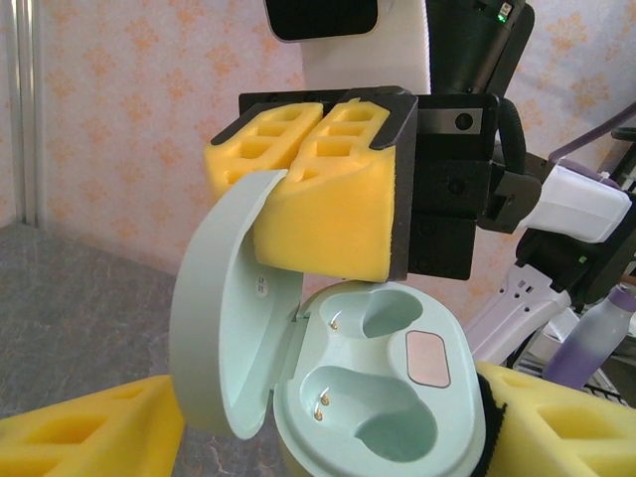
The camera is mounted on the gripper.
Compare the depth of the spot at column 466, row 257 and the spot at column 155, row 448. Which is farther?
The spot at column 466, row 257 sits farther back.
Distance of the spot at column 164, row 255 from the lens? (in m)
0.817 meters.
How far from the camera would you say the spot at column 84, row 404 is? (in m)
The depth is 0.072 meters.
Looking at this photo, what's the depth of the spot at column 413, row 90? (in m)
Looks like 0.149 meters.
